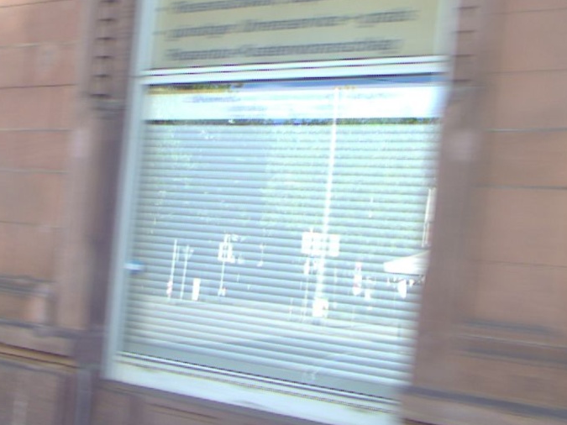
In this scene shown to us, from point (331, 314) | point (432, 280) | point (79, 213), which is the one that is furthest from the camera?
point (79, 213)

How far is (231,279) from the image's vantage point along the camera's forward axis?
4369 mm

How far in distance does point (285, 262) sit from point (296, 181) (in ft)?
1.32

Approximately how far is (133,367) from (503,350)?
2.05m

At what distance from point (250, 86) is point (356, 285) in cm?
118

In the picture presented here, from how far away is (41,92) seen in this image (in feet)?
15.4

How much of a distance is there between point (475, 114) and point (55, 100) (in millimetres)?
2334

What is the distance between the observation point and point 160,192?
15.3 ft

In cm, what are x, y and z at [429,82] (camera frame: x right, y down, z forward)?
(68, -58, 410)

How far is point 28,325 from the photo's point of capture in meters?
4.49

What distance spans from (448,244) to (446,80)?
75 centimetres

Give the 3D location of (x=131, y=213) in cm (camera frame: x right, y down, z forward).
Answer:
(-86, 1, 465)

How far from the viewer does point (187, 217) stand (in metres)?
4.55

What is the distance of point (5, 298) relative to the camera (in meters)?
4.59

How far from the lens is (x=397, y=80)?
4.09 meters

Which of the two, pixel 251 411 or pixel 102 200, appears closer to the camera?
pixel 251 411

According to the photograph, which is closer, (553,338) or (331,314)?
(553,338)

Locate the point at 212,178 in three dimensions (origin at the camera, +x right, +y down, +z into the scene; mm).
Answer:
(-386, -174, 4510)

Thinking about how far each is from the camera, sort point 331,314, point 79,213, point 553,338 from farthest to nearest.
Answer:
point 79,213 → point 331,314 → point 553,338

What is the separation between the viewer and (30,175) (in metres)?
4.65

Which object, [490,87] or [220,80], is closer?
[490,87]

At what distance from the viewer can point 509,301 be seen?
3.50m

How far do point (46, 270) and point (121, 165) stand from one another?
28.1 inches
